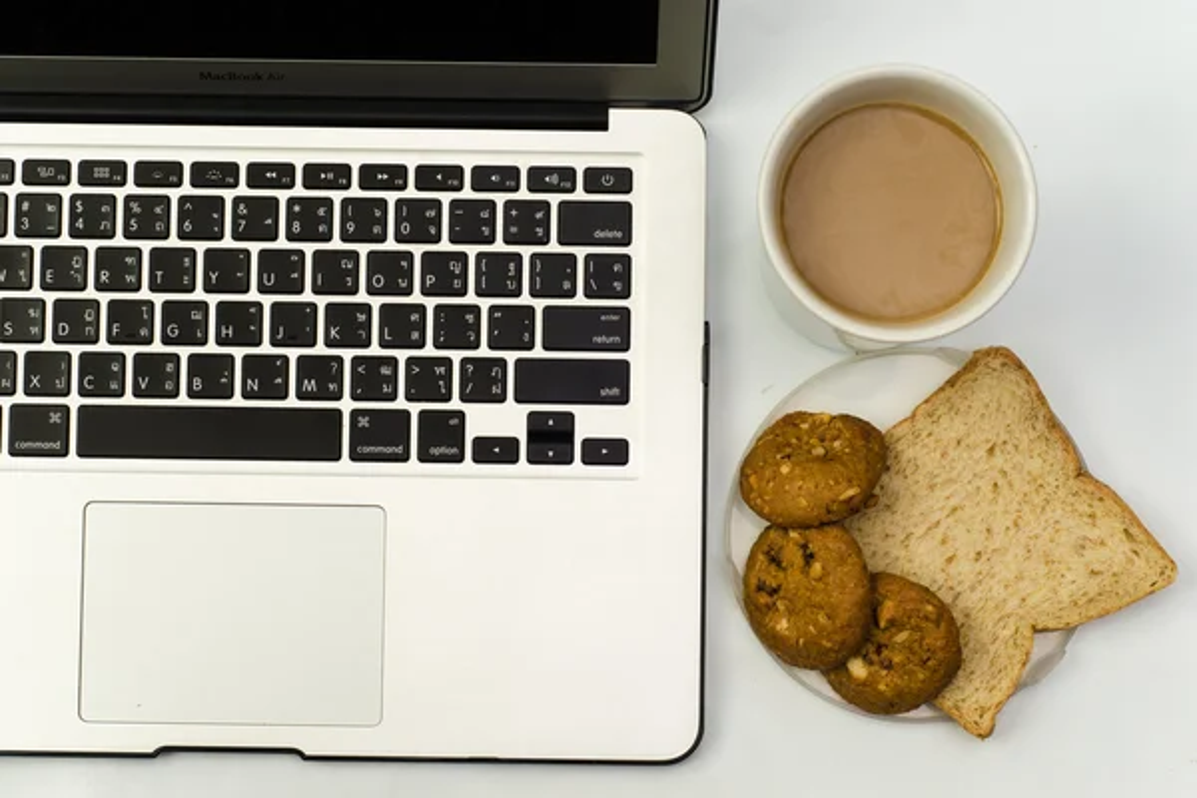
(1) Is the breadth of the white coffee cup smaller than 2 inches? Answer yes or no.
Solution: no
(2) Is the breadth of the white saucer smaller than 2.1 inches? Answer yes or no.
Solution: no
(3) Is the breadth of the golden brown cookie at (812, 469) smaller than 1 inch? Answer yes or no.
Solution: no
(4) Is the breadth of the slice of toast at (1002, 529) smaller than 2 inches? Answer yes or no.
Solution: no
